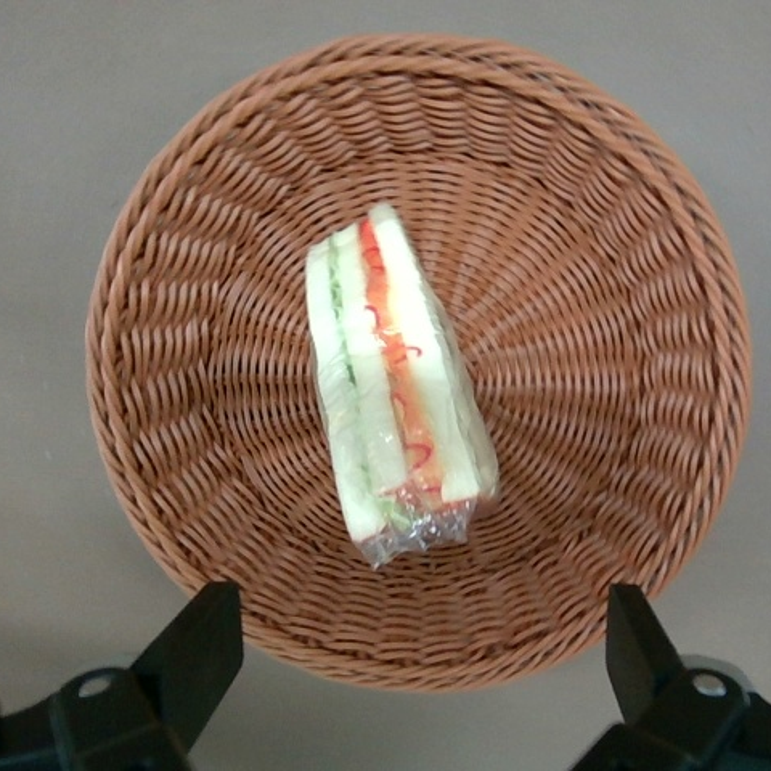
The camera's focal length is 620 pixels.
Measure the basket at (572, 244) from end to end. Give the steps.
True span ≈ 28.7 cm
Endpoints: (89, 363), (747, 363)
Span in the image = 747 - 89 = 658 px
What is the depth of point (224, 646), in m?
0.139
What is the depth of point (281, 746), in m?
0.363
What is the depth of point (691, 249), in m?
0.261
